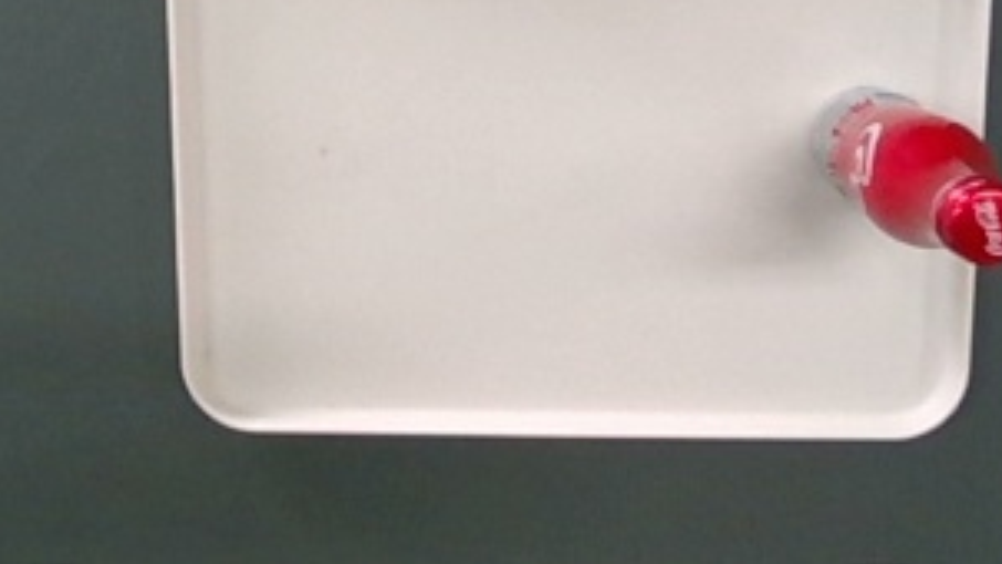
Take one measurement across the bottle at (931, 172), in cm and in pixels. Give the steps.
Actual size ≈ 5.0 cm
Edge pixels: (902, 239), (954, 120)
Size in pixels = √((954 − 902)² + (239 − 120)²) = 130 px
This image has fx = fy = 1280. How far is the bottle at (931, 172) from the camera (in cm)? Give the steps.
Depth = focal length × actual size ÷ size in pixels = 1280 × 5.0 ÷ 130 = 49.2 cm
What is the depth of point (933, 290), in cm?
61.3
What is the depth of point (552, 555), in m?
0.632
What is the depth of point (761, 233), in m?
0.609
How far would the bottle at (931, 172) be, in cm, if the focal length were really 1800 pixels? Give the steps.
Depth = focal length × actual size ÷ size in pixels = 1800 × 5.0 ÷ 130 = 69.2 cm
